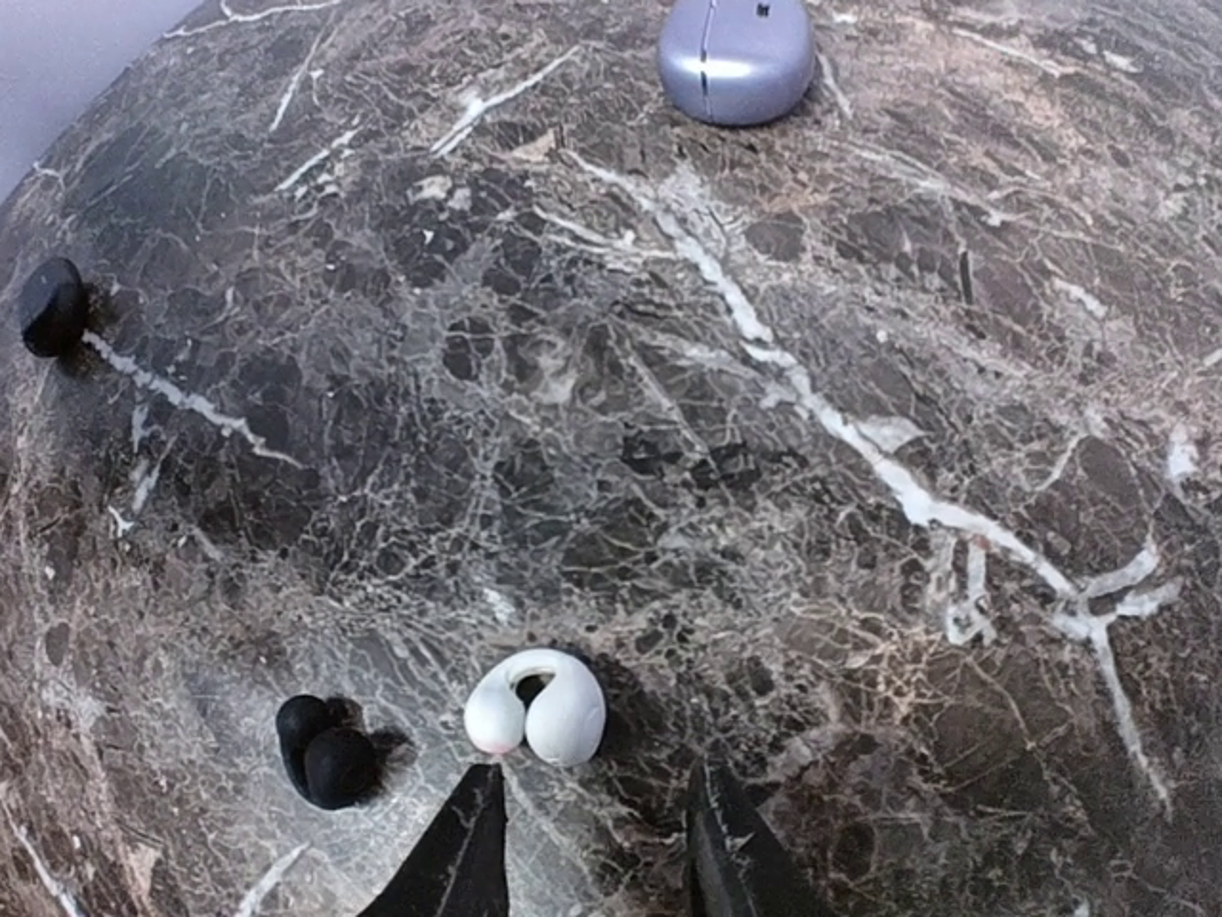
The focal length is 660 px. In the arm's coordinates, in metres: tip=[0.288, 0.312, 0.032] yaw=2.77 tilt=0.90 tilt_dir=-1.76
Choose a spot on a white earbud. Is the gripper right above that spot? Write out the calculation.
White earbud: at (562, 725)
Where the gripper would land: (623, 782)
Offset right in the image ≈ -0.009 m
Offset up in the image ≈ 0.012 m
Image right, in the arm's axes = (cos(yaw), sin(yaw)) = (cos(2.77), sin(2.77)) = (-0.932, 0.363)
Image up, in the arm's axes = (-sin(yaw), cos(yaw)) = (-0.363, -0.932)
Move = offset right × image right + offset up × image up = -0.009 × (-0.932, 0.363) + 0.012 × (-0.363, -0.932) = (0.004, -0.014) m
Target = tip + move = (0.288, 0.312) + (0.004, -0.014) = (0.292, 0.298) m
Length of the move = √(0.004² + (-0.014)²) = 0.015 m
Lined up (within 0.02 m)? 0.015 < 0.02, so yes
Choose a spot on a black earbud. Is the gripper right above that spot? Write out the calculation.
Black earbud: at (333, 763)
Where the gripper would land: (623, 782)
Offset right in the image ≈ -0.056 m
Offset up in the image ≈ 0.002 m
Image right, in the arm's axes = (cos(yaw), sin(yaw)) = (cos(2.77), sin(2.77)) = (-0.932, 0.363)
Image up, in the arm's axes = (-sin(yaw), cos(yaw)) = (-0.363, -0.932)
Move = offset right × image right + offset up × image up = -0.056 × (-0.932, 0.363) + 0.002 × (-0.363, -0.932) = (0.051, -0.022) m
Target = tip + move = (0.288, 0.312) + (0.051, -0.022) = (0.339, 0.290) m
Length of the move = √(0.051² + (-0.022)²) = 0.056 m
Lined up (within 0.02 m)? 0.056 ≥ 0.02, so no
